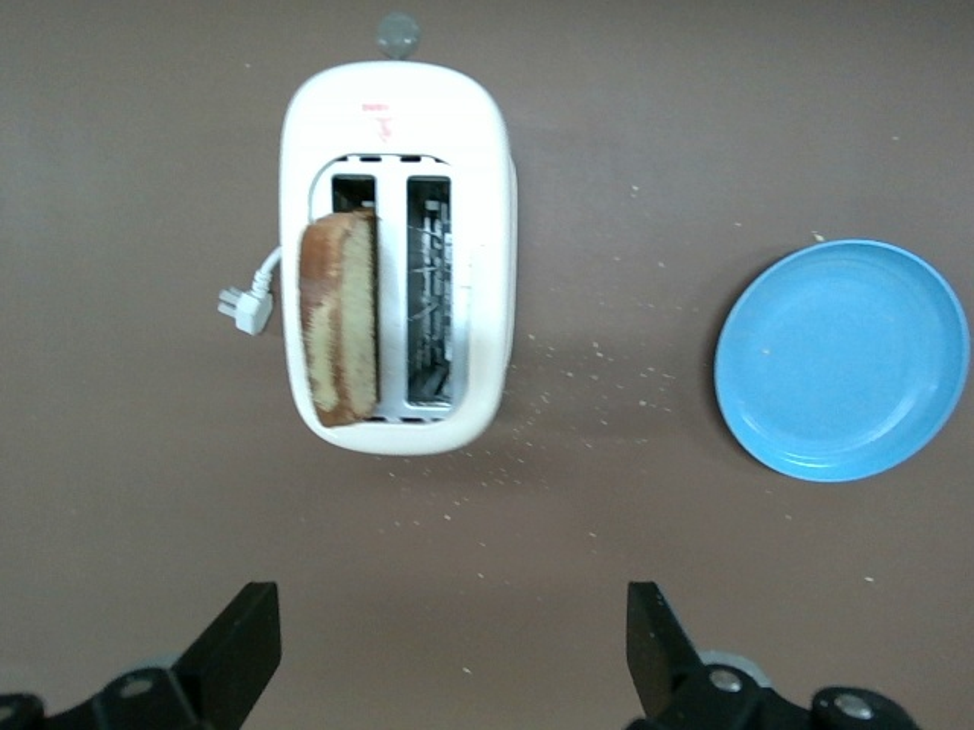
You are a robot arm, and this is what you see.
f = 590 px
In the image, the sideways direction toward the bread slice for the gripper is left.
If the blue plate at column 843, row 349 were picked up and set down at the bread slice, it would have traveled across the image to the left.
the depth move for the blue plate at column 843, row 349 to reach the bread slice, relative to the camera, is closer
